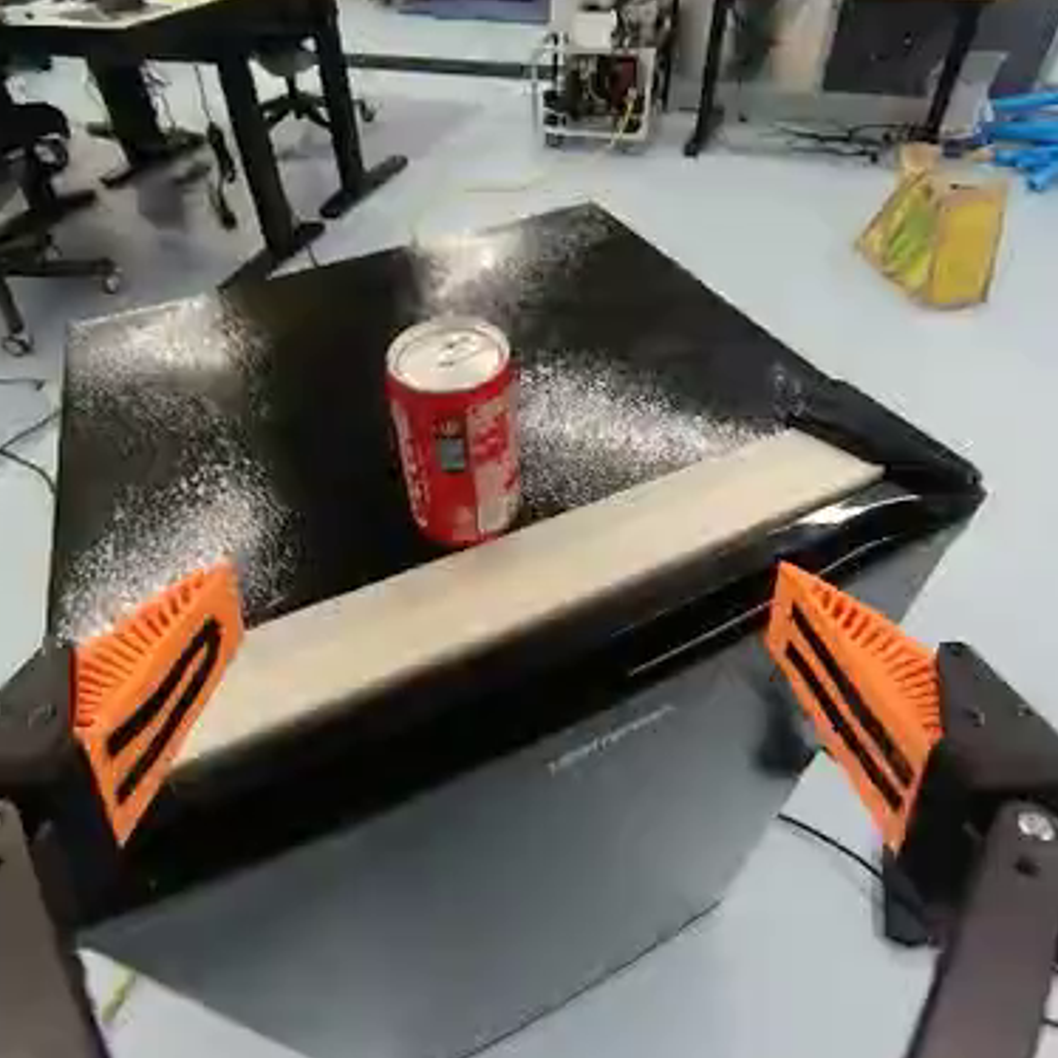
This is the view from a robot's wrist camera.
Any idea how wide the red can seen at <454, 482> is? 5.5 cm, roughly.
how far away is the red can seen at <454, 482> from the camera in this shot 31.4 cm, roughly.
How far does the red can seen at <454, 482> extend at its longest? 11.6 cm, roughly.
